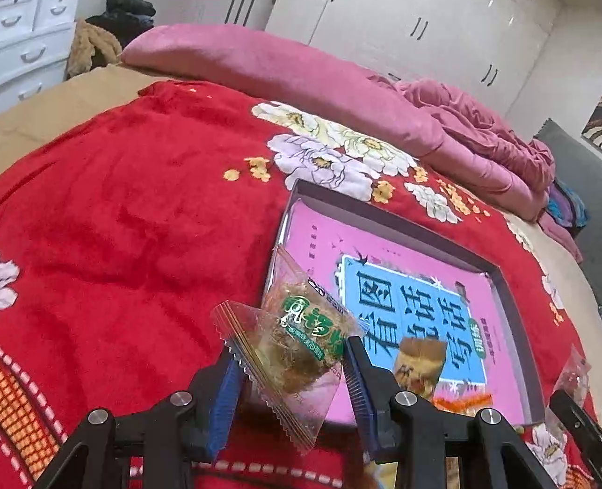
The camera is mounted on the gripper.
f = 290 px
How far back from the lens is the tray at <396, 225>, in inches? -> 12.8 in.
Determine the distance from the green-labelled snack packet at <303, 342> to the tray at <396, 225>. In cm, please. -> 25.0 cm.
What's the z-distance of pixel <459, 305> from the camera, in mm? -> 294 mm.
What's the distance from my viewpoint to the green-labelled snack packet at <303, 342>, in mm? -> 109 mm.
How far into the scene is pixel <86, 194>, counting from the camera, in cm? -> 21.0 cm.
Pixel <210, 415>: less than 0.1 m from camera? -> Yes.
